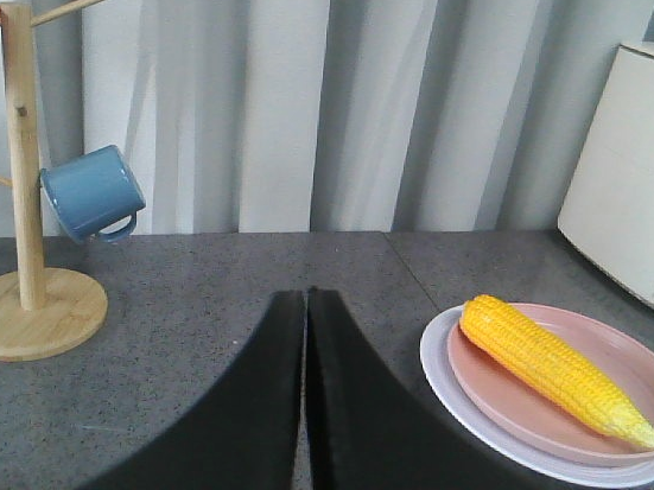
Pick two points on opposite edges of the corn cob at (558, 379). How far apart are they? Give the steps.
True size: about 4.9 cm
Edge pixels: (545, 397), (579, 352)
Size in pixels = sqrt((579 - 545)^2 + (397 - 352)^2) = 56 px
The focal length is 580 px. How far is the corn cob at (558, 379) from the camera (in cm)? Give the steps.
Distance = focal length * true size / size in pixels = 580 * 4.9 / 56 = 50.8 cm
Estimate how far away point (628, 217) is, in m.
0.743
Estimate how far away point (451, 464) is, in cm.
6.0
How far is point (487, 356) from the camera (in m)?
0.550
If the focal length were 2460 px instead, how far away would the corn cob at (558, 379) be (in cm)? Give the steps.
Distance = focal length * true size / size in pixels = 2460 * 4.9 / 56 = 215.2 cm
